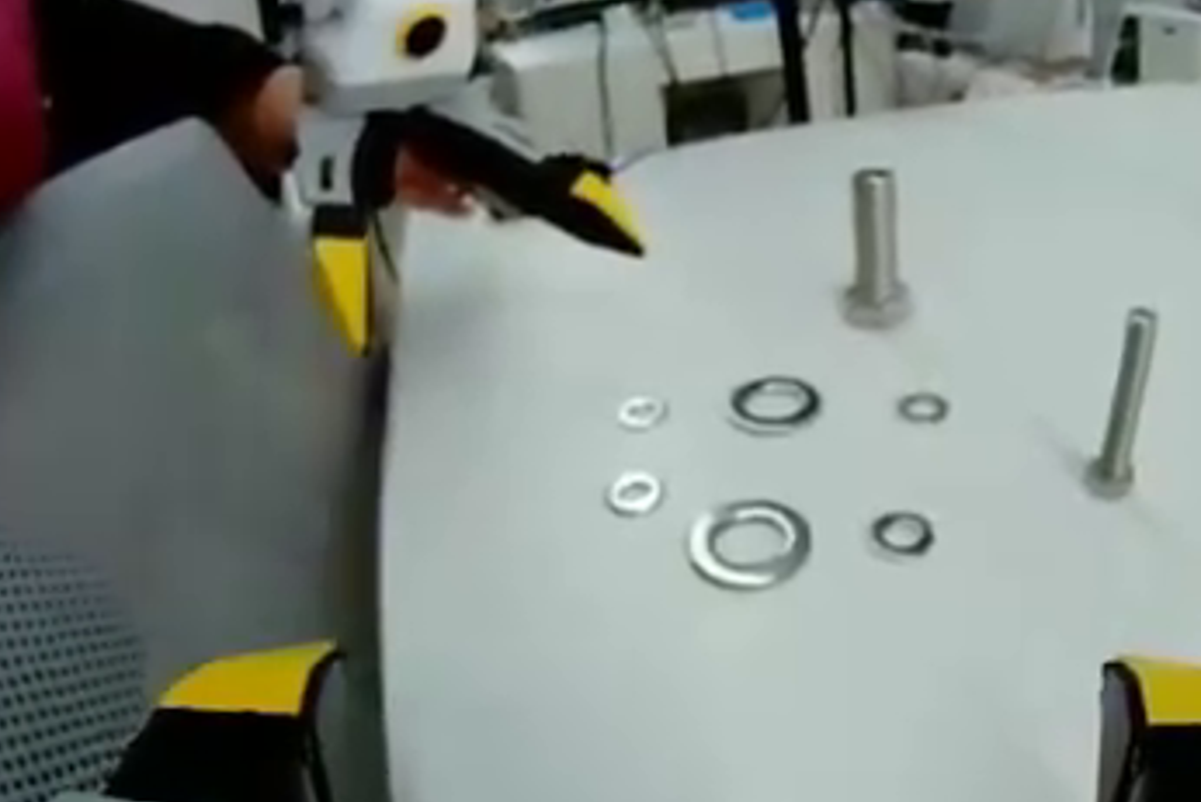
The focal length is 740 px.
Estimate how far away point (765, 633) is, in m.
0.184
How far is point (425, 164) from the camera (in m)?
0.345
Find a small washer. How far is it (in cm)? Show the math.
Position in the image: (779, 401)
Edge pixels: (730, 404), (817, 404)
Apparent size = 817 - 730 = 87 px
Actual size ≈ 3.3 cm
Depth = focal length * actual size / apparent size = 740 * 3.3 / 87 = 28.1 cm
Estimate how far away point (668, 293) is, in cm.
38.7
